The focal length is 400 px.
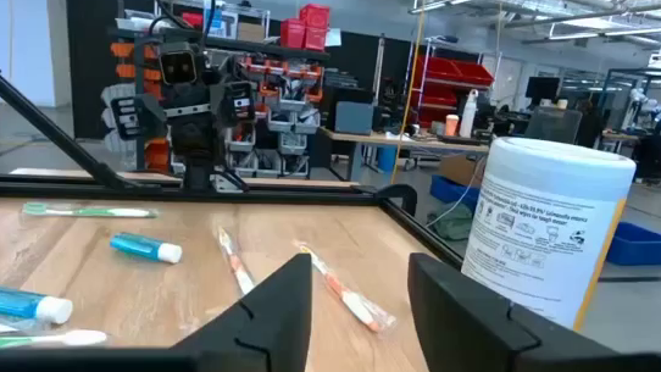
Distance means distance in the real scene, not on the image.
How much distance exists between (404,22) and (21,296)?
5.411m

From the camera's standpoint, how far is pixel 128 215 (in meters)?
0.624

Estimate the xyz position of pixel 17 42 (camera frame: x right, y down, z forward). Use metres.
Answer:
(-3.315, -1.524, 4.102)

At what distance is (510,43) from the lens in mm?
5302

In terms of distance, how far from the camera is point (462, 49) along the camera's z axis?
5.217 metres

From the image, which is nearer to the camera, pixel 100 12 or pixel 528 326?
pixel 528 326

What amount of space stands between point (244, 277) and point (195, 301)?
7.7 cm

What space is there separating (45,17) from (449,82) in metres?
4.466

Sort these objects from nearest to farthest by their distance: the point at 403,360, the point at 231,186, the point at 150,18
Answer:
the point at 403,360, the point at 231,186, the point at 150,18

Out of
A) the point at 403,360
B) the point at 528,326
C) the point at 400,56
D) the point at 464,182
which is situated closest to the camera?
the point at 528,326

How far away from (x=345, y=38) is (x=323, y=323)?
15.972 feet

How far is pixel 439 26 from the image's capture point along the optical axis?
5239 millimetres

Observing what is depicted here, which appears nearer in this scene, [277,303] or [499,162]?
[277,303]

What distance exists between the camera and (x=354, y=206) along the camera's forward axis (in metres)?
0.813

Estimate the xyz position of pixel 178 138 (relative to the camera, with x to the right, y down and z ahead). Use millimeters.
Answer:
(-265, -83, 682)

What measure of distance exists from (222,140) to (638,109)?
20.346ft

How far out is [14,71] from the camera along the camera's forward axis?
13.607 feet

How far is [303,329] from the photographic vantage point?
8.4 cm

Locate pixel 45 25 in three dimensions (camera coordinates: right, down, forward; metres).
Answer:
(-3.020, -1.705, 4.119)

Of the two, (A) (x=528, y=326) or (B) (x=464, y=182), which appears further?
(B) (x=464, y=182)

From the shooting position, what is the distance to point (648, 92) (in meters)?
5.231

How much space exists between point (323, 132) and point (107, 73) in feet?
9.196

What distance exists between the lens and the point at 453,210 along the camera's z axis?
3.156 metres
